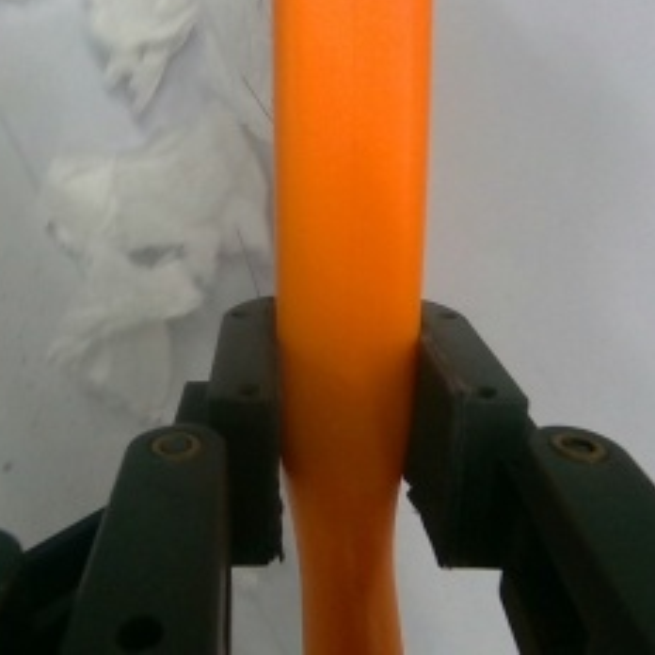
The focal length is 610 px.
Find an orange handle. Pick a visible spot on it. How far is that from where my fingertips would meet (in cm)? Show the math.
Where the fingertips would meet: pixel (332, 363), depth ≈ 11.2 cm
Orange handle: pixel (348, 21), depth ≈ 8.0 cm
Ahead = object depth − fingertip depth = 8.0 − 11.2 = -3.2 cm
Right of the fingertips ≈ 0.0 cm
Down from the fingertips ≈ -4.7 cm
Straight-line distance = √(ahead² + right² + down²) = √((-3.2)² + 0.0² + (-4.7)²) = 5.7 cm
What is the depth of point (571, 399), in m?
0.18
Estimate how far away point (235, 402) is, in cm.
7.7
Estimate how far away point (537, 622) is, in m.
0.07
